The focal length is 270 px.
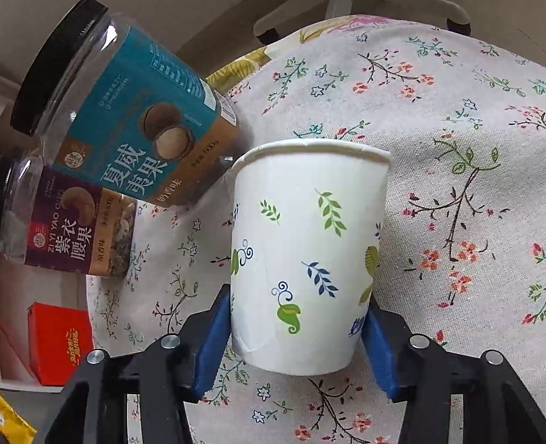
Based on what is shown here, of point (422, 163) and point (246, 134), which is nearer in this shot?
point (422, 163)

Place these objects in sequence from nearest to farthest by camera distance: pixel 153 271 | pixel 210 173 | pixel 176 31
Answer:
pixel 210 173 → pixel 153 271 → pixel 176 31

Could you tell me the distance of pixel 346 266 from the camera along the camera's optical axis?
8.5 centimetres

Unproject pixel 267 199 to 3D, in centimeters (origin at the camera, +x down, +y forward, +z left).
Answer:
(-0.8, 9.1, 0.2)

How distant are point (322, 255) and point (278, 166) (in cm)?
3.3

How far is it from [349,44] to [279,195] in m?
0.158

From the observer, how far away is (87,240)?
209 millimetres

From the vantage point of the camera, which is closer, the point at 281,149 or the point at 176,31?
the point at 281,149

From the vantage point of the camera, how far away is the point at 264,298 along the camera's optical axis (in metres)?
0.090

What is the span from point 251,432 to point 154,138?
0.193 m

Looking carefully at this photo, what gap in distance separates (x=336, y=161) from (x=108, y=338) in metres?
0.308

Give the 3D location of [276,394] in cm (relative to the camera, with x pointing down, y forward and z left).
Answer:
(10.1, 13.3, 0.0)

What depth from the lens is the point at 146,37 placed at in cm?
11.5

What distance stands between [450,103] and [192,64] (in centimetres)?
105.2

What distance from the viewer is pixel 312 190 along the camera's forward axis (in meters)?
0.085

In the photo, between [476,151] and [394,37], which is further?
[394,37]

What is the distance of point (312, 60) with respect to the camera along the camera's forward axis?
0.582 ft

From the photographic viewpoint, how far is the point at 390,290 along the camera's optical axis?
4.67 inches

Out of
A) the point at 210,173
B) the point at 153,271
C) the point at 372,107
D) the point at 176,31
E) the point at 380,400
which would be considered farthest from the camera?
the point at 176,31

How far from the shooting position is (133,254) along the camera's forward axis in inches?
9.45

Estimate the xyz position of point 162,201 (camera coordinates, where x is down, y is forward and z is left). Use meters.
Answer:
(-0.016, 0.190, 0.084)

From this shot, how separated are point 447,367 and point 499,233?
7.9 cm

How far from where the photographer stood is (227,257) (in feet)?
0.565
